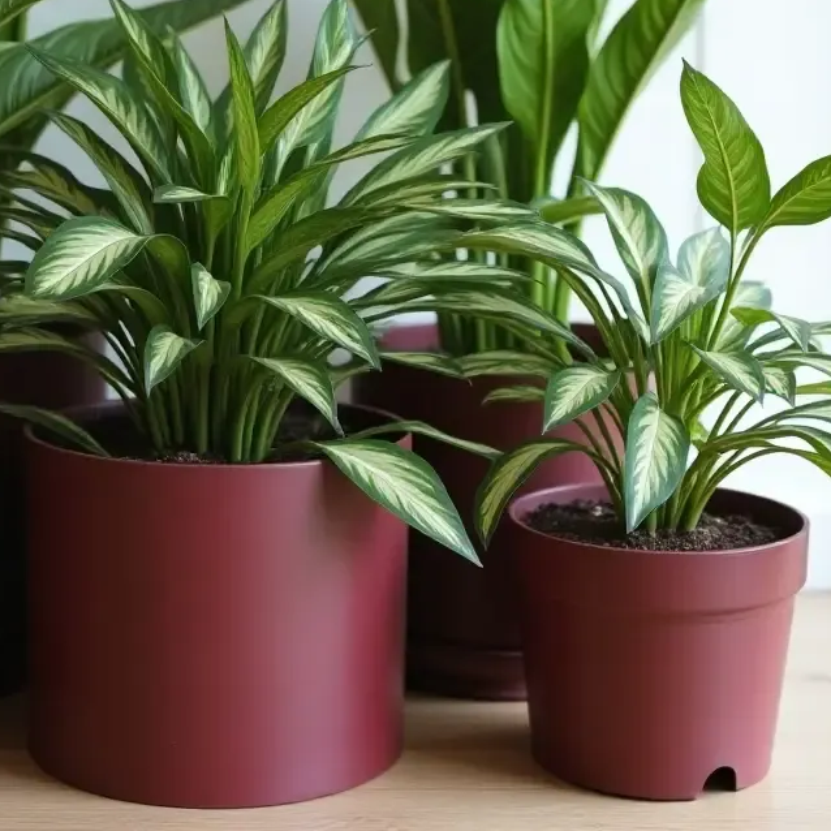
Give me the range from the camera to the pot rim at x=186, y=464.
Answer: 125 cm
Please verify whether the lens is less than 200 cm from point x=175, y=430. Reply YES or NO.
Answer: YES
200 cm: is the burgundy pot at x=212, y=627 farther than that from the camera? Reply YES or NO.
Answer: NO
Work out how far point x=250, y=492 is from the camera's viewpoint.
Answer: 124 cm
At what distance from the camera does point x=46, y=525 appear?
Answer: 129 cm
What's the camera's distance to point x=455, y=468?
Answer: 142 cm
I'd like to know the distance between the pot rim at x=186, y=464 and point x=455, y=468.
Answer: 24 cm
